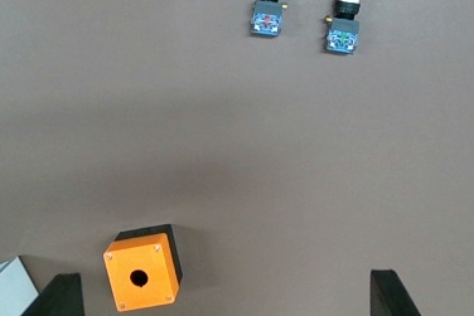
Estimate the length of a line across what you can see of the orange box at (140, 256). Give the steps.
Real span ≈ 9.5 cm
Opposite edges: (135, 229), (151, 306)
Span in pixels = √((151 − 135)² + (306 − 229)²) = 79 px
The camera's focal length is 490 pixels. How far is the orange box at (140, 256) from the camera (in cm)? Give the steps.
Distance = focal length × real span / span in pixels = 490 × 9.5 / 79 = 58.9 cm
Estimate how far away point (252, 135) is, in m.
0.618
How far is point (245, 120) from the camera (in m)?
0.615
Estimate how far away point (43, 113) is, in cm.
61.8
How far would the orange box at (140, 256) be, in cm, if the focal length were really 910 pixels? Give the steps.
Distance = focal length × real span / span in pixels = 910 × 9.5 / 79 = 109.4 cm
